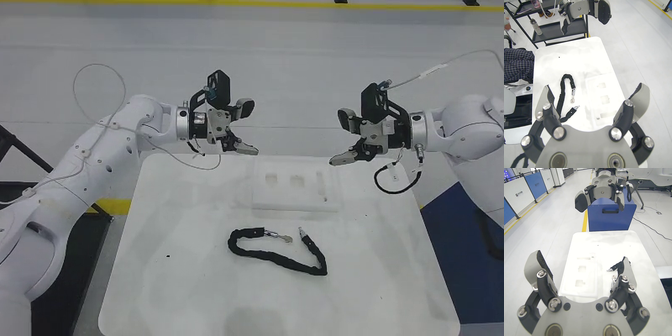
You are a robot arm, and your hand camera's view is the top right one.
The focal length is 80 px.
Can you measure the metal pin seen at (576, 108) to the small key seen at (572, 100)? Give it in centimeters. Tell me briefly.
5.2 cm or so.
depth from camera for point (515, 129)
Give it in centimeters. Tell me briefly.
Depth: 68.0 cm.
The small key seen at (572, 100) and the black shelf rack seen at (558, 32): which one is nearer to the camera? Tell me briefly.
The small key, it seems.
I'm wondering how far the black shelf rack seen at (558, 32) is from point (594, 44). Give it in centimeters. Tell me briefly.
approx 71.5 cm
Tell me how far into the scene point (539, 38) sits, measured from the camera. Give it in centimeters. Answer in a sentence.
The camera is 99.5 cm from point (539, 38).
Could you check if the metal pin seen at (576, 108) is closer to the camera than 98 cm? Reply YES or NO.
YES
